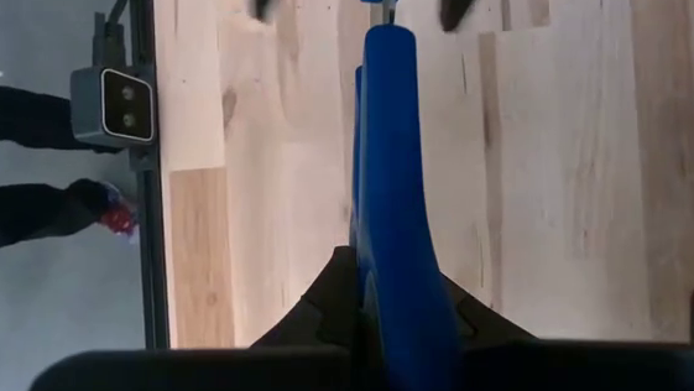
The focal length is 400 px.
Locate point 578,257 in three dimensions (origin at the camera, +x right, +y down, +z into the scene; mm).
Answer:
(142, 38, 248)

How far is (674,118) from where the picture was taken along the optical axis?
23.9 cm

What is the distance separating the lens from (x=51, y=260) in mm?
1227

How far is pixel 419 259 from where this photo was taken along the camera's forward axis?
6.3cm

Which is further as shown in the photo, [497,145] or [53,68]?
[53,68]

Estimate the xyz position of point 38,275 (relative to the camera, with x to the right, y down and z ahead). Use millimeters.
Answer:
(-979, 254, 1237)

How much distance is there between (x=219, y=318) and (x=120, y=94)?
0.17 m

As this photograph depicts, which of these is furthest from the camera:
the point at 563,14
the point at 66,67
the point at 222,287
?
the point at 66,67

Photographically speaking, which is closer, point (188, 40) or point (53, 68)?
point (188, 40)

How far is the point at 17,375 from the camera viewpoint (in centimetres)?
126.4

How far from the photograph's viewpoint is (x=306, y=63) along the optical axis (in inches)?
11.02

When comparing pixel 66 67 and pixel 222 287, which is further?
pixel 66 67

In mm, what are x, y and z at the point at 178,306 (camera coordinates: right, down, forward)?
(-126, 83, 297)

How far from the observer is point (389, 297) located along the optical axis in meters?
0.06

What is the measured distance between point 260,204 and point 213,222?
0.04 meters

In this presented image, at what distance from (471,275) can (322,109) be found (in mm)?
149

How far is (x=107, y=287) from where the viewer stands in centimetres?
119.4

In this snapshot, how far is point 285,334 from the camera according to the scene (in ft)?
0.20

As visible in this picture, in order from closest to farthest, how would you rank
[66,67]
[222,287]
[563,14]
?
[563,14] → [222,287] → [66,67]

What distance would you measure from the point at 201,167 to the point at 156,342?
0.449 ft

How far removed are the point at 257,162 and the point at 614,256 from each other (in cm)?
23.7

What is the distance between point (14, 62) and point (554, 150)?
1.56 metres

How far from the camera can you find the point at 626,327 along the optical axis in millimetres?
244
